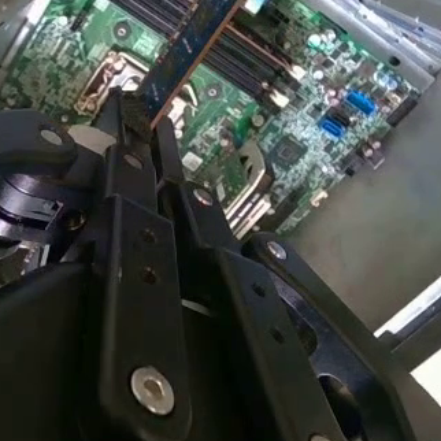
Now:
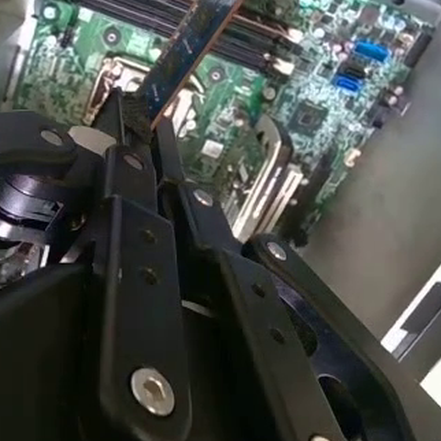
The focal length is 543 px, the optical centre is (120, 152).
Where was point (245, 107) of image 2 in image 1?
[233, 129]
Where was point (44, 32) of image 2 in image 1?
[56, 10]
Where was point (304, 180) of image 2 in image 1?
[271, 209]
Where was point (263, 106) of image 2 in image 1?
[249, 131]
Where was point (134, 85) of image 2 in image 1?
[134, 84]
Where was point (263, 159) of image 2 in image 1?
[244, 183]
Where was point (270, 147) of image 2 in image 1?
[253, 172]
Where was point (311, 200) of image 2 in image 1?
[272, 230]
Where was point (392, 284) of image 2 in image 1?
hidden
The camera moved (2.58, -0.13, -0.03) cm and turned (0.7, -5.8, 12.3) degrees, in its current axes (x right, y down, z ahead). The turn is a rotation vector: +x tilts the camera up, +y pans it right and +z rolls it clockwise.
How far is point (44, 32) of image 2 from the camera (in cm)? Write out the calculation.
Match in image 1: (56, 10)
Lens distortion: small
Without the rotation = (56, 10) rotated by (-0.7, 5.8, -12.3) degrees = (83, 29)
Parallax in x = 83 − 44 = 39 px
Pixels from centre = 83 − 120 = -37 px
Depth = (focal length × move right − pixels from centre × move ahead) ÷ parallax = (543 × 2.58 − (-37) × (-0.03)) ÷ 39 = (1400.94 − 1.11) ÷ 39 = 1399.83 ÷ 39 = 35.9 cm
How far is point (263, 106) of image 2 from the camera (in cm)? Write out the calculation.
Match in image 1: (249, 131)
Lens distortion: small
Without the rotation = (249, 131) rotated by (-0.7, 5.8, -12.3) degrees = (301, 103)
Parallax in x = 301 − 263 = 38 px
Pixels from centre = 301 − 120 = 181 px
Depth = (focal length × move right − pixels from centre × move ahead) ÷ parallax = (543 × 2.58 − 181 × (-0.03)) ÷ 38 = (1400.94 − (-5.43)) ÷ 38 = 1406.37 ÷ 38 = 37.0 cm
